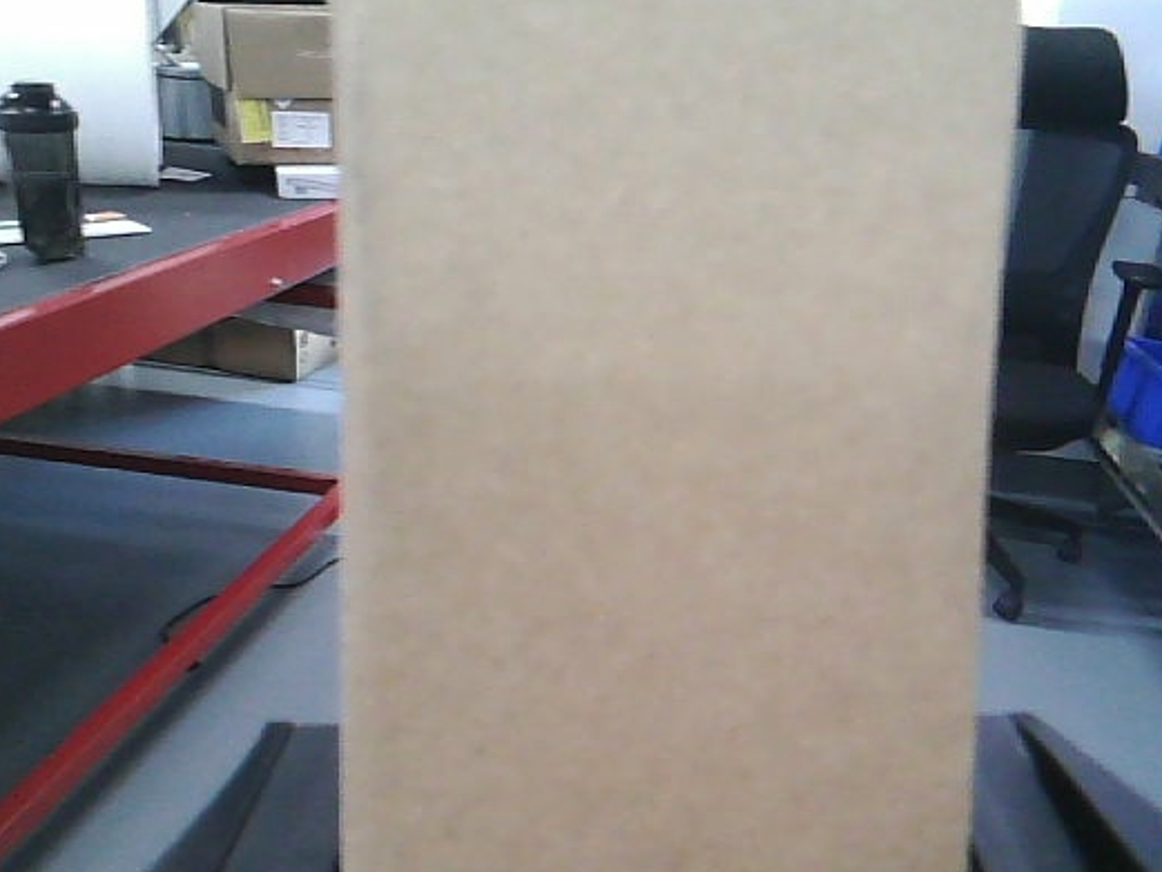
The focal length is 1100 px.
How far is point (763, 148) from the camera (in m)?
0.077
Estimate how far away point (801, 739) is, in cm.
8.0
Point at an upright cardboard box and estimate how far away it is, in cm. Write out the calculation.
Position in the image: (670, 527)
Edge pixels: (344, 526), (982, 526)
Size in pixels = 982 - 344 = 638 px
Physical size: about 4.6 cm
Distance = focal length * physical size / size in pixels = 1100 * 4.6 / 638 = 7.9 cm
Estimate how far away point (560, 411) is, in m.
0.078
